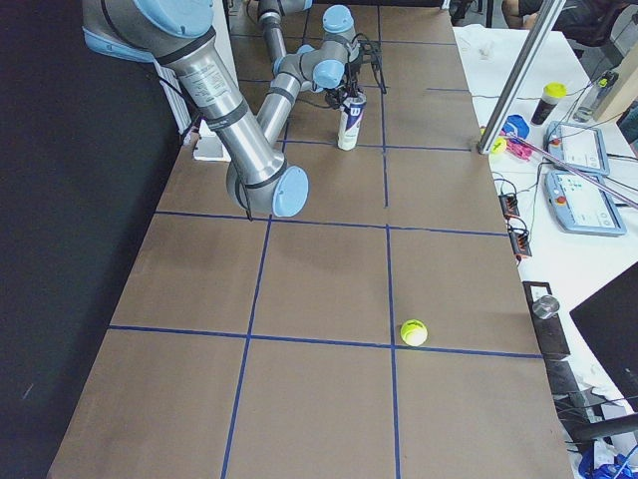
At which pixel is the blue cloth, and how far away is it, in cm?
(515, 124), 169.2 cm
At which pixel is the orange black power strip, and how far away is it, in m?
(520, 243), 1.280 m
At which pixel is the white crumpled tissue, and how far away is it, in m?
(485, 48), 2.037 m
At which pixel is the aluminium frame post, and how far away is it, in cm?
(546, 17), 101.5 cm
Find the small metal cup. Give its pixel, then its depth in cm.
(544, 306), 108.5 cm
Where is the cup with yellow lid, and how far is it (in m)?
(552, 92), 1.559 m
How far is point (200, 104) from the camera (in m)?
0.684
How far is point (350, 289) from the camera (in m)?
1.105
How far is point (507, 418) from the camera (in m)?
0.905
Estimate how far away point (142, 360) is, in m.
0.986
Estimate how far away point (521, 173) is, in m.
1.522
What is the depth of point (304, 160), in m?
1.418
